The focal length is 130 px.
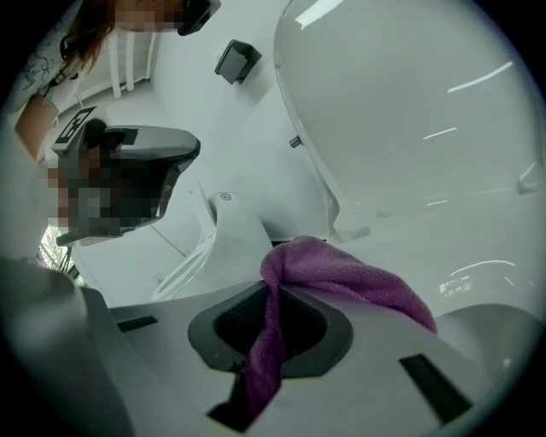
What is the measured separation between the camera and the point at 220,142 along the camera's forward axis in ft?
2.51

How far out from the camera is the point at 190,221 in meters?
1.08

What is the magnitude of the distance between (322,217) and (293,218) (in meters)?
0.19

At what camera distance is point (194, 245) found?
1081 millimetres

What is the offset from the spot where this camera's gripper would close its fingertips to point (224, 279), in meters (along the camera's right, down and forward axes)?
(-0.187, 0.183, 0.355)

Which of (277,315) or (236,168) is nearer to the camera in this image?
(277,315)

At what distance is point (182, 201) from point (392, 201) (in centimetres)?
135.8

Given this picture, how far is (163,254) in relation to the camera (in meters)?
0.91

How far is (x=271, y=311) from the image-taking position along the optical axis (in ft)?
0.31

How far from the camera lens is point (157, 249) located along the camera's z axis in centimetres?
88.2

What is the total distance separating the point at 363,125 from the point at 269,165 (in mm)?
571

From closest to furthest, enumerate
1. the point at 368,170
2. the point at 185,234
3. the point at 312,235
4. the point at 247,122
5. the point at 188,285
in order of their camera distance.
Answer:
the point at 368,170, the point at 188,285, the point at 247,122, the point at 312,235, the point at 185,234

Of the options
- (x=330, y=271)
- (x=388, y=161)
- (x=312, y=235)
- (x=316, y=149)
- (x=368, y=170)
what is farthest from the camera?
(x=312, y=235)

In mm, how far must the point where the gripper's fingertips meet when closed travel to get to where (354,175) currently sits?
171

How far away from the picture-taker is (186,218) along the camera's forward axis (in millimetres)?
1055

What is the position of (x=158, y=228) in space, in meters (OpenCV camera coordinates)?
(-1.014, 0.077, 0.899)

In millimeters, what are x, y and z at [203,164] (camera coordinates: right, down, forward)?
(-633, -494, 1016)

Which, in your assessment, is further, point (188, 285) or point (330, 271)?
point (188, 285)

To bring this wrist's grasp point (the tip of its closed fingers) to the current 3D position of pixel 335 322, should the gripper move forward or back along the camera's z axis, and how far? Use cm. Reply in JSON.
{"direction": "back", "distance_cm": 5.8}

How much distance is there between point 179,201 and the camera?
1.02 metres

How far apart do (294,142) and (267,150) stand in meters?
0.44

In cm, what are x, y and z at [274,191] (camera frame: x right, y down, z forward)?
(0.0, -16.4, 74.7)

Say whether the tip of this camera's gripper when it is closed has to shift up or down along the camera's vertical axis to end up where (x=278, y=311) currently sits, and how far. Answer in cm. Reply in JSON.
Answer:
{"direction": "down", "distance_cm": 2.4}

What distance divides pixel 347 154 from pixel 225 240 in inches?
18.75

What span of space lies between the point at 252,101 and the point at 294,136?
0.900 feet

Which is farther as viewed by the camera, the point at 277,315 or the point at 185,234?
the point at 185,234

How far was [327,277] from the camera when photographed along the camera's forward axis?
0.09m
